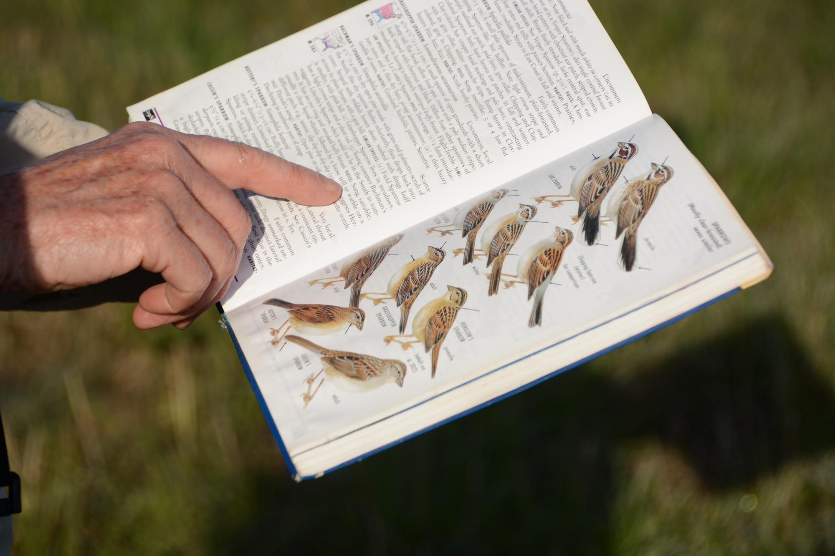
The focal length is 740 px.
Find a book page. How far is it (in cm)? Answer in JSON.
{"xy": [490, 295], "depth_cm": 28.3}
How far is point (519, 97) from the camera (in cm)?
31.4
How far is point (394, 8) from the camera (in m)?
0.330
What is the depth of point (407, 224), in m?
0.306
